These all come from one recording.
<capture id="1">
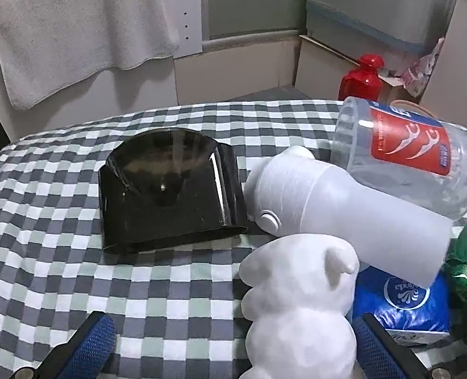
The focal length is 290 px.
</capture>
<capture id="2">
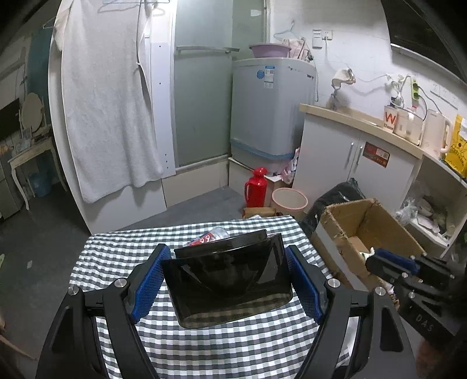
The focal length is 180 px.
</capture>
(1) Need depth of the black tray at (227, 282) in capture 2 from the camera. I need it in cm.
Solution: 9.1
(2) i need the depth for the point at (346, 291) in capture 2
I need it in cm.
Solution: 6.3
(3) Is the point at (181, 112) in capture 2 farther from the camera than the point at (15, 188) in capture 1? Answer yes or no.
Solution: Yes
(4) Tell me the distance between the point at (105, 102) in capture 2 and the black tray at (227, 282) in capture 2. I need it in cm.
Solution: 102.7
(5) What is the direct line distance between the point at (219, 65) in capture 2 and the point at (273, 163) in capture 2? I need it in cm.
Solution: 81.6
